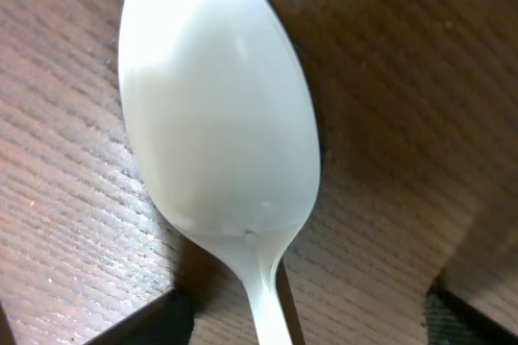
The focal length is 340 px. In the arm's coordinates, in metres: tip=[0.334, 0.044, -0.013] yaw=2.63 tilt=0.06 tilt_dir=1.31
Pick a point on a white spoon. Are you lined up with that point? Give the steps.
White spoon: at (217, 102)
Where the gripper would land: (301, 305)
Gap right in the picture ~ -0.017 m
Gap up in the picture ~ 0.058 m
Picture right, in the arm's axes = (cos(yaw), sin(yaw)) = (cos(2.63), sin(2.63)) = (-0.872, 0.490)
Picture up, in the arm's axes = (-sin(yaw), cos(yaw)) = (-0.490, -0.872)
Move = gap right * picture right + gap up * picture up = -0.017 * (-0.872, 0.490) + 0.058 * (-0.490, -0.872) = (-0.014, -0.059) m
New position = tip + move = (0.334, 0.044) + (-0.014, -0.059) = (0.320, -0.015) m
Length of the move = sqrt((-0.014)**2 + (-0.059)**2) = 0.061 m
Lined up (within 0.02 m)? 0.061 >= 0.02, so no
